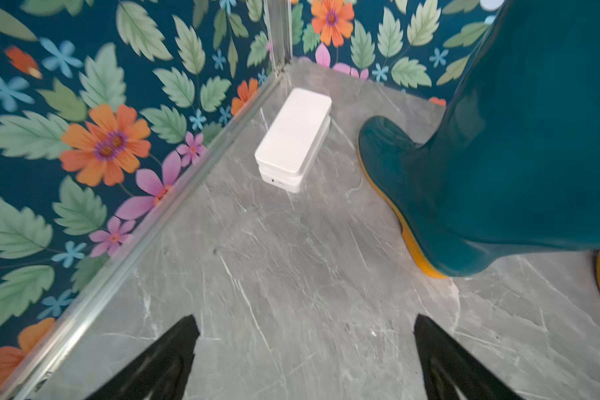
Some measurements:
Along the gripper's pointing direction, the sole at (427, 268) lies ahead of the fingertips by 6.0 inches.
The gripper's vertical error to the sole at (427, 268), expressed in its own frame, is 4.3 inches down.
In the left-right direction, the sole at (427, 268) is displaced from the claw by 5.8 inches to the right.
